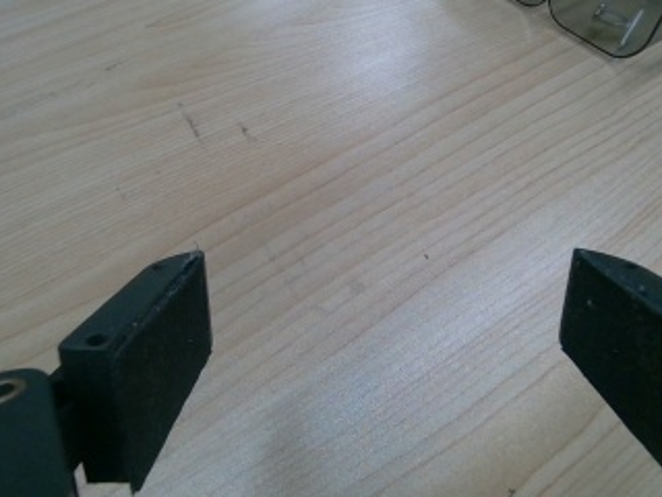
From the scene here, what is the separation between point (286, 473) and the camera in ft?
0.45

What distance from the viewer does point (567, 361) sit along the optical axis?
148mm

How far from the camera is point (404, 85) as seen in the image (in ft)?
0.75

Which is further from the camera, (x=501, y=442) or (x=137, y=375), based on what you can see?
(x=501, y=442)

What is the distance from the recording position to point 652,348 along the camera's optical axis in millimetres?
73

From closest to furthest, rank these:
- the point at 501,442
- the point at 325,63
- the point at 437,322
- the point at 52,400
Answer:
1. the point at 52,400
2. the point at 501,442
3. the point at 437,322
4. the point at 325,63

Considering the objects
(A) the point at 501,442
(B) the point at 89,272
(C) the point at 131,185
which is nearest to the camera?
(A) the point at 501,442

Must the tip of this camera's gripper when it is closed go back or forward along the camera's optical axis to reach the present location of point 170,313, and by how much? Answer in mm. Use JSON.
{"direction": "back", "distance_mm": 32}

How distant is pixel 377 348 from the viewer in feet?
0.51

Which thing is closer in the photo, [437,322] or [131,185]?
[437,322]

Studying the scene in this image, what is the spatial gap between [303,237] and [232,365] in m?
0.06

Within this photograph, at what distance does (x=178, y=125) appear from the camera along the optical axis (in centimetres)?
22.4

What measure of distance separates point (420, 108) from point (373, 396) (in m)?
0.14

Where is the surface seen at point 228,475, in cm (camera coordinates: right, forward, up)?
(-3.1, 13.8, -7.0)

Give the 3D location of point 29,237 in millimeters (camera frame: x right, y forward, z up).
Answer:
(-129, 193, 5)

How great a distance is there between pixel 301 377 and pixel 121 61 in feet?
0.70

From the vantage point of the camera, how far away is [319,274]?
0.17 m

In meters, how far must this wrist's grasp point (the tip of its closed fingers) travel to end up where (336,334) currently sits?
0.05

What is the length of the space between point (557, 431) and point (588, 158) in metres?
0.12

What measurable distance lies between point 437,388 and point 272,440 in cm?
5.6

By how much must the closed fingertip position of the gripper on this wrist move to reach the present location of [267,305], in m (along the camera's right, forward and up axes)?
(-0.035, 0.054, -0.014)

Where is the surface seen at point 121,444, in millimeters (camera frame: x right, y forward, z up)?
(-32, 67, -29)

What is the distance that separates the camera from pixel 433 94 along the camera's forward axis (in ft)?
0.73

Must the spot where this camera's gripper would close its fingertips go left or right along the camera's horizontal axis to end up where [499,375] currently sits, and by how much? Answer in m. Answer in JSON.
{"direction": "right", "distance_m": 0.045}

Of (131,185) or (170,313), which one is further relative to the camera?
(131,185)

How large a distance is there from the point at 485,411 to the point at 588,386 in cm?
3.5

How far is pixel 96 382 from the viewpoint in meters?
0.06
